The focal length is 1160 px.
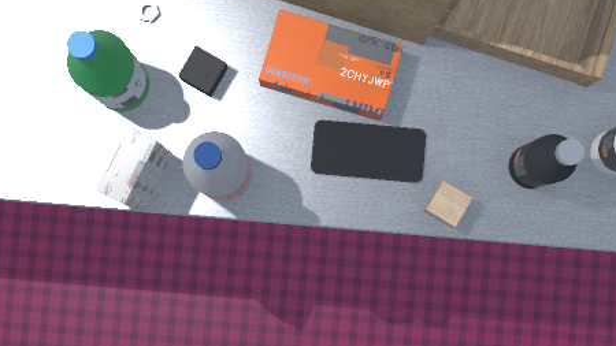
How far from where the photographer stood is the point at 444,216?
4.975 feet

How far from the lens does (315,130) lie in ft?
5.117

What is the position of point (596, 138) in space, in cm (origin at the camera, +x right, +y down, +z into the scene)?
(38.7, -4.6, 156.4)

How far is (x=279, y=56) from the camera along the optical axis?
1510mm

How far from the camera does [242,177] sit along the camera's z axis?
4.514 ft

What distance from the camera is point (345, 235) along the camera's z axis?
2261 millimetres

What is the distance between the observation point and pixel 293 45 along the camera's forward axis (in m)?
1.511

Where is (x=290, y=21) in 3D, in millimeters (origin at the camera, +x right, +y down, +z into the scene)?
(-22, -198, 1514)

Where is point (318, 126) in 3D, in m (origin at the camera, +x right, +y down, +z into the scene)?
(0.014, -0.063, 1.560)

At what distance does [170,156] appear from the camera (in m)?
1.560

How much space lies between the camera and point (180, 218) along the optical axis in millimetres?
2260

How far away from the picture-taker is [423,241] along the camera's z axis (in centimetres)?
226.2
